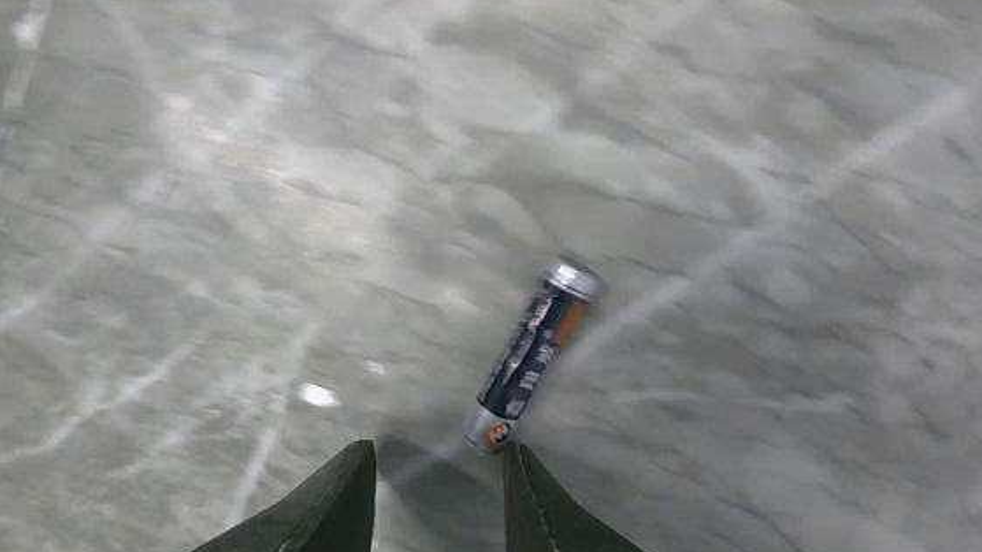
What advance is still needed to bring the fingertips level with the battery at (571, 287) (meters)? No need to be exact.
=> I'd say 0.02 meters.
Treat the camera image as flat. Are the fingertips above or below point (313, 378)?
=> In the camera image, the fingertips are below point (313, 378).
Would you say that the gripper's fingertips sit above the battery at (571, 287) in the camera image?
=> No.
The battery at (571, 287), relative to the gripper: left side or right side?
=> Going by the photo, right.
